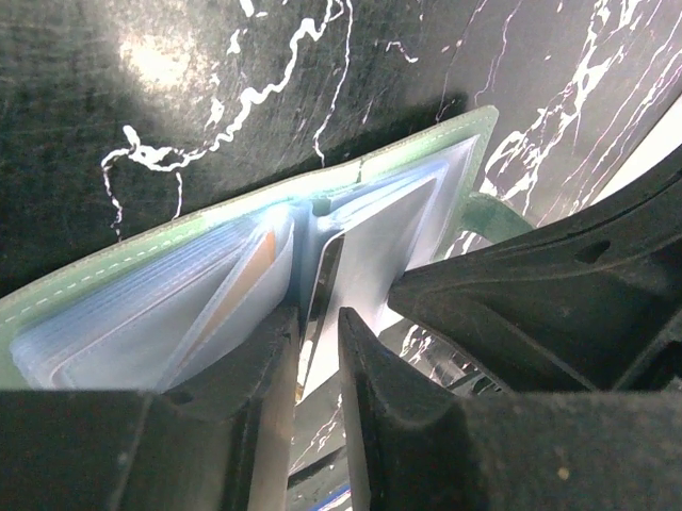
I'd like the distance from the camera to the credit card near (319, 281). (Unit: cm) 13.1
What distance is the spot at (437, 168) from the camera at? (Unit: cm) 15.1
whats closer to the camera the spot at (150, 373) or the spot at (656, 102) spot at (150, 373)
